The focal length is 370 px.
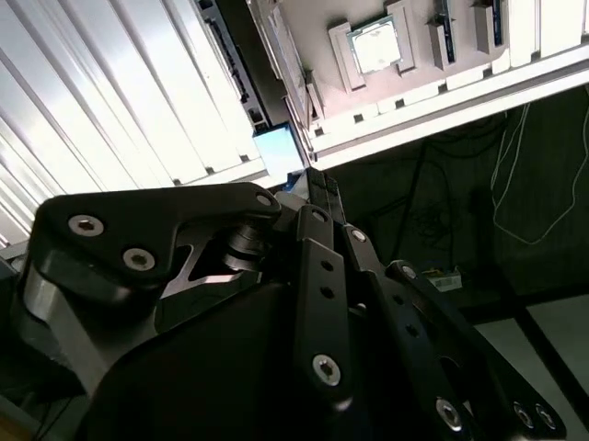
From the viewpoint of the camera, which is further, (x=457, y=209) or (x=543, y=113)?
(x=457, y=209)

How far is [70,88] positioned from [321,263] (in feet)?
1.142

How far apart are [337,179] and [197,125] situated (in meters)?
0.999

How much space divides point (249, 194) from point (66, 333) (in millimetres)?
62

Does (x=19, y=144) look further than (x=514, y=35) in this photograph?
Yes

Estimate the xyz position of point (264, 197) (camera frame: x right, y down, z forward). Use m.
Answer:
(-0.009, -0.007, 0.119)

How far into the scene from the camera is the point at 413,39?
0.293 meters

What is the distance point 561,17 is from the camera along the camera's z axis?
0.298 meters

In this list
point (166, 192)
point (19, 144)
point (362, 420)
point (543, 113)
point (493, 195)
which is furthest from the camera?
point (493, 195)

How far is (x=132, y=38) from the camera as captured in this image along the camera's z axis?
31.1 cm

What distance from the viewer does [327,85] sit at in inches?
12.77

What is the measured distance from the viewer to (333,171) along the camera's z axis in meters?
1.300

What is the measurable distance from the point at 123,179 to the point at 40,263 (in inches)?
13.79

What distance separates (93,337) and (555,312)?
2.046 metres

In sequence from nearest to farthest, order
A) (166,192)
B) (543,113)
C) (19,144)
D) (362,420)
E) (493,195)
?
(362,420)
(166,192)
(19,144)
(543,113)
(493,195)

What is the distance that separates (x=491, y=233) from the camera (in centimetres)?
145.9

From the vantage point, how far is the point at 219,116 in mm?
350

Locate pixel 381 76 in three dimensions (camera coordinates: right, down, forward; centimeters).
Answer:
(7.7, -12.5, 31.7)

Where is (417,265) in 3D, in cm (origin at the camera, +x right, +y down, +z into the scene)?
(52.2, 19.5, 153.0)

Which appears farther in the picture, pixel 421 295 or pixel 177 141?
pixel 177 141

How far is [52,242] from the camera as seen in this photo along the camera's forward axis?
2.63 inches

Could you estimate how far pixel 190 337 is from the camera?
0.067 meters

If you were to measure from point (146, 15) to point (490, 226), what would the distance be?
146.8cm
